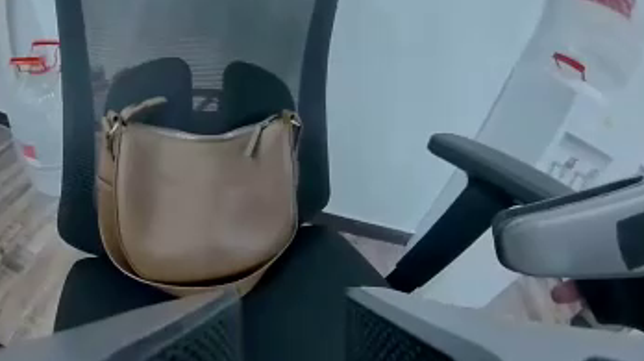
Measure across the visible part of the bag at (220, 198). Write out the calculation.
True size ≈ 27.9 cm
Opposite edges: (97, 194), (295, 201)
Size in the image = √((295 - 97)² + (201 - 194)²) = 198 px
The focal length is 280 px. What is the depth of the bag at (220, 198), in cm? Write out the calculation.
Distance = focal length × true size / size in the image = 280 × 27.9 / 198 = 39.5 cm
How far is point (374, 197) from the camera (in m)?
0.986
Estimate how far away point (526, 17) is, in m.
0.599
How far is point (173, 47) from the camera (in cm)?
40.0
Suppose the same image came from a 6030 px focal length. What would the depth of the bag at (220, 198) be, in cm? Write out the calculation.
Distance = focal length × true size / size in the image = 6030 × 27.9 / 198 = 849.7 cm
